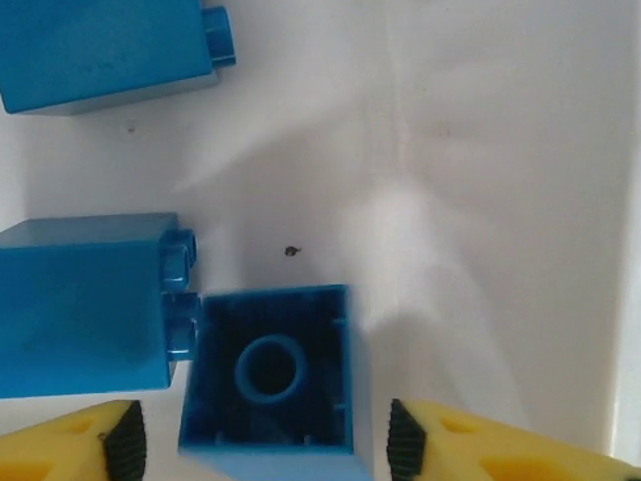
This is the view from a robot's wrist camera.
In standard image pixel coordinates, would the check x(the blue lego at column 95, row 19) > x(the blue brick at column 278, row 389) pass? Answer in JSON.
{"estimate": "no"}
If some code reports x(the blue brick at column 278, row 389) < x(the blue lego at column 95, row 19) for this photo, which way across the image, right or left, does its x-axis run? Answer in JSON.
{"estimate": "left"}
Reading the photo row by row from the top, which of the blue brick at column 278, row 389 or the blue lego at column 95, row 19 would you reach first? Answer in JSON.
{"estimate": "the blue lego"}
